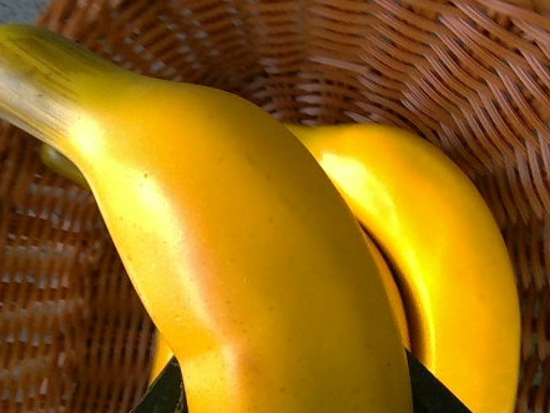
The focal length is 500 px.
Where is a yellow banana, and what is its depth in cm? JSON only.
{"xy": [420, 207], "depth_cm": 16.2}
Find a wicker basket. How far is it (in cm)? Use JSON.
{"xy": [429, 38], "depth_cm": 17.1}
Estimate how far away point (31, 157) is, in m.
0.176
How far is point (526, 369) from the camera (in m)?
0.185
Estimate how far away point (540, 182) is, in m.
0.173
